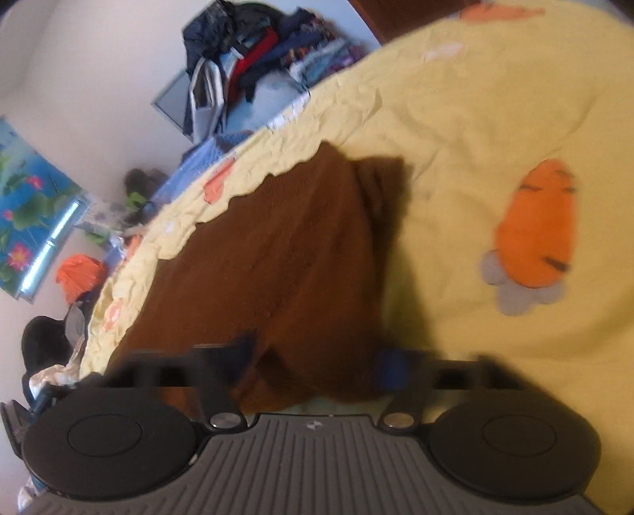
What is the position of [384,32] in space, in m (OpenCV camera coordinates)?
(0.501, -1.710, 1.610)

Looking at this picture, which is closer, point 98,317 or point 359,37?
point 98,317

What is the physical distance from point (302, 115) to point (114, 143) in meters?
2.864

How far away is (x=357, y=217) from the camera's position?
0.198m

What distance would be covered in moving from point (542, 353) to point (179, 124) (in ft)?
9.165

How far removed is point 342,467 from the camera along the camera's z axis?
0.147ft

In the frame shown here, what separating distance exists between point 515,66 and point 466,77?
5.6cm

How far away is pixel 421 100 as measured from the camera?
25.3 centimetres

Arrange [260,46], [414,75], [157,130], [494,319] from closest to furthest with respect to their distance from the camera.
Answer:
[494,319] → [414,75] → [260,46] → [157,130]

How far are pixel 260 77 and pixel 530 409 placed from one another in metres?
2.000

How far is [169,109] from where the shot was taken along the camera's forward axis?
208.4 cm

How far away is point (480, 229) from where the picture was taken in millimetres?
147

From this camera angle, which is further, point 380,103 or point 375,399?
point 380,103

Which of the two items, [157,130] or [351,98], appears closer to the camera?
[351,98]

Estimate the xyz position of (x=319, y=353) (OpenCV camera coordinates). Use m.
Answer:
(0.002, 0.039, 0.131)

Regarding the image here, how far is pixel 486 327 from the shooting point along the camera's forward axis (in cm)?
12.1

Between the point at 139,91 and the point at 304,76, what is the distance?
1.551 metres

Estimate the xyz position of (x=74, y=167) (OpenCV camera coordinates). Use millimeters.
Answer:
(-2330, -963, 2027)

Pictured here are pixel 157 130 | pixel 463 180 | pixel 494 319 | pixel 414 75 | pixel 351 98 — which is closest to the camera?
pixel 494 319

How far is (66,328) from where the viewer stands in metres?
0.842

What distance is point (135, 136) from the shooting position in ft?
7.413

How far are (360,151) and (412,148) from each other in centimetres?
6.1

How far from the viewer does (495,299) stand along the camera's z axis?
12.4cm
